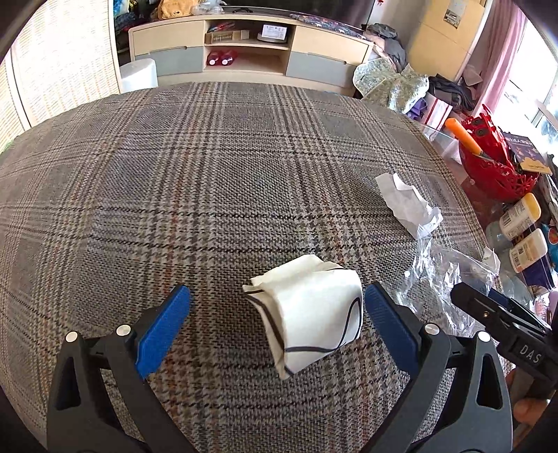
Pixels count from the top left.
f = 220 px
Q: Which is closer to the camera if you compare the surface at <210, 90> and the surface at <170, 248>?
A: The surface at <170, 248>
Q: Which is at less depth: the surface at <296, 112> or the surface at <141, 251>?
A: The surface at <141, 251>
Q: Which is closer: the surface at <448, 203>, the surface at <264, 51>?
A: The surface at <448, 203>
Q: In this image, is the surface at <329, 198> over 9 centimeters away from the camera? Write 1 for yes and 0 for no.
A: 1
